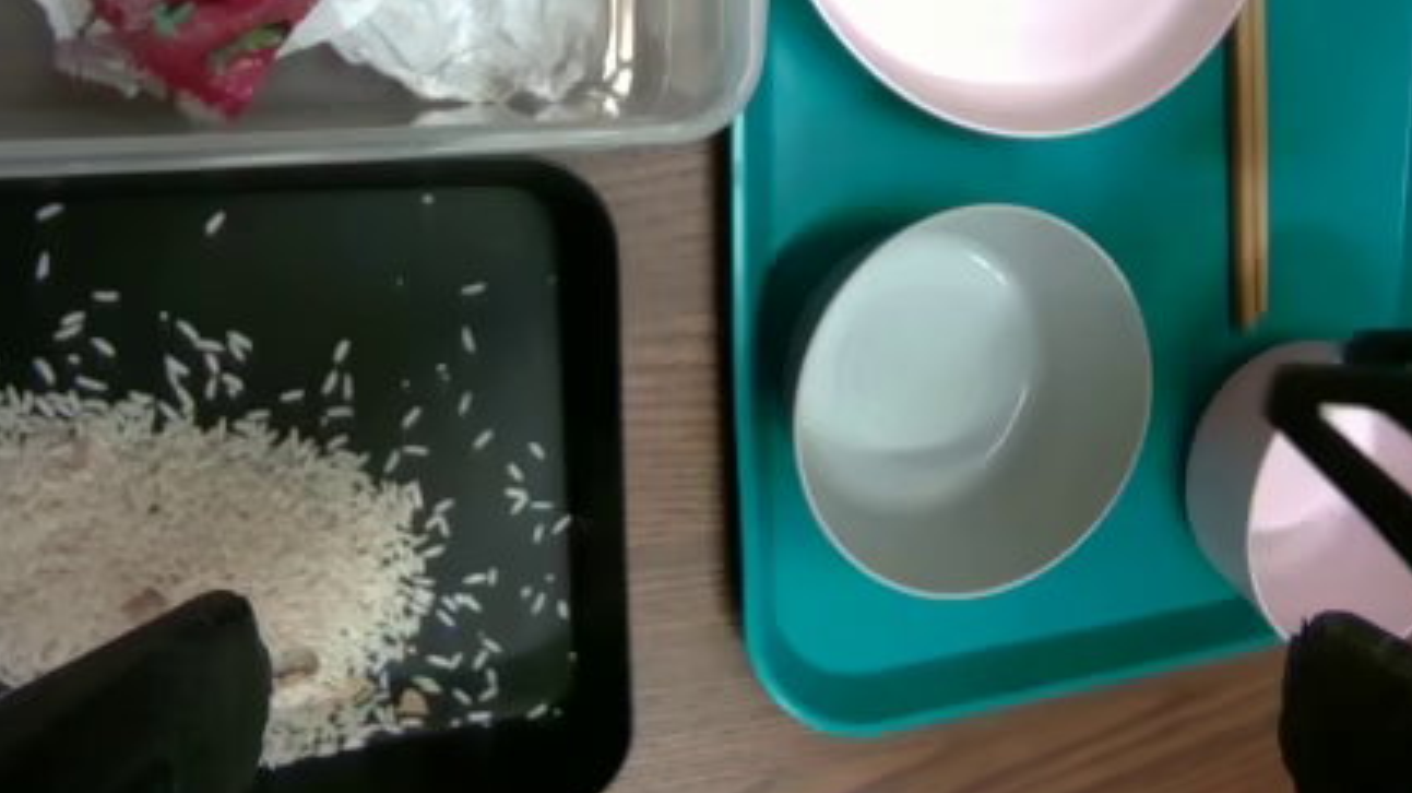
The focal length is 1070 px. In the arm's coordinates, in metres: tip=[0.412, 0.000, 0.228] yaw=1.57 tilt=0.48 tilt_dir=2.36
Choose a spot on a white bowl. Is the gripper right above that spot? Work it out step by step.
White bowl: at (977, 375)
Where the gripper would land: (506, 295)
Error right in the picture ≈ 0.157 m
Error up in the picture ≈ -0.034 m
Picture right, in the arm's axes = (cos(yaw), sin(yaw)) = (cos(1.57), sin(1.57)) = (0.001, 1.000)
Picture up, in the arm's axes = (-sin(yaw), cos(yaw)) = (-1.000, 0.001)
Move = error right × picture right + error up × picture up = 0.157 × (0.001, 1.000) + (-0.034) × (-1.000, 0.001) = (0.034, 0.157) m
New position = tip + move = (0.412, 0.000) + (0.034, 0.157) = (0.446, 0.157) m
Distance to move = √(0.034² + 0.157²) = 0.161 m
Lined up (within 0.02 m)? 0.161 ≥ 0.02, so no
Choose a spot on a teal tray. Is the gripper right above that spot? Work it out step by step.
Teal tray: at (882, 660)
Where the gripper would land: (506, 295)
Error right in the picture ≈ 0.126 m
Error up in the picture ≈ -0.136 m
Picture right, in the arm's axes = (cos(yaw), sin(yaw)) = (cos(1.57), sin(1.57)) = (0.001, 1.000)
Picture up, in the arm's axes = (-sin(yaw), cos(yaw)) = (-1.000, 0.001)
Move = error right × picture right + error up × picture up = 0.126 × (0.001, 1.000) + (-0.136) × (-1.000, 0.001) = (0.136, 0.126) m
New position = tip + move = (0.412, 0.000) + (0.136, 0.126) = (0.548, 0.126) m
Distance to move = √(0.136² + 0.126²) = 0.185 m
Lined up (within 0.02 m)? 0.185 ≥ 0.02, so no
